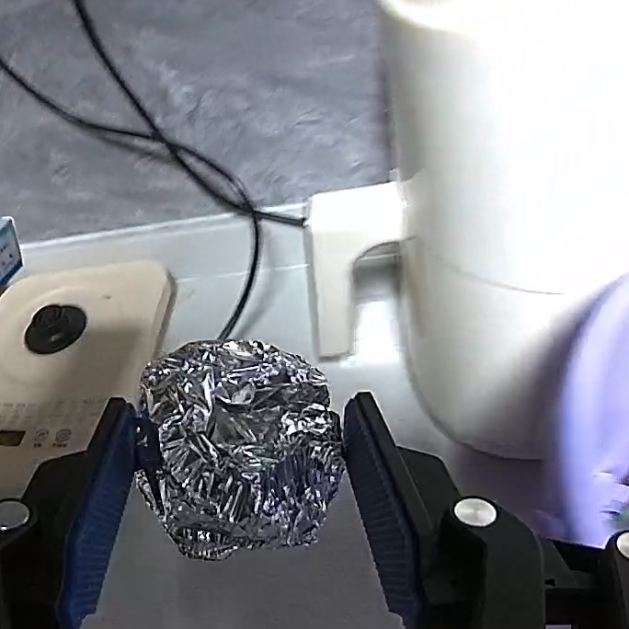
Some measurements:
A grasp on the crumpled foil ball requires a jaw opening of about 1.4 inches.
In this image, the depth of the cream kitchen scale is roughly 16.1 inches.
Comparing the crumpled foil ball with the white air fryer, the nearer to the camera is the crumpled foil ball.
